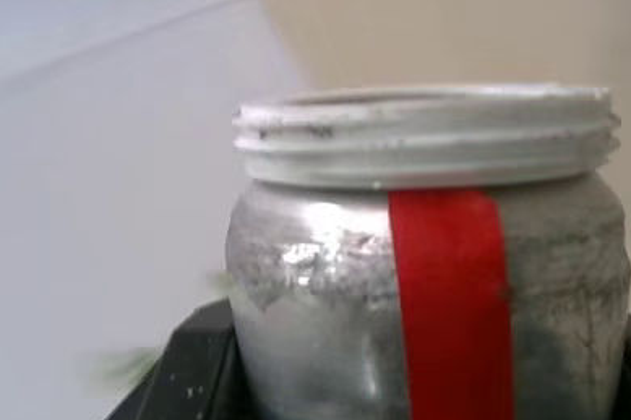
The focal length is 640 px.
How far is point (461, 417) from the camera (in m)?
0.060
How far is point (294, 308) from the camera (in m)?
0.063
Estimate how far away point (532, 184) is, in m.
0.063
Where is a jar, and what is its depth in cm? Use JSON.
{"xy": [430, 415], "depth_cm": 6.0}
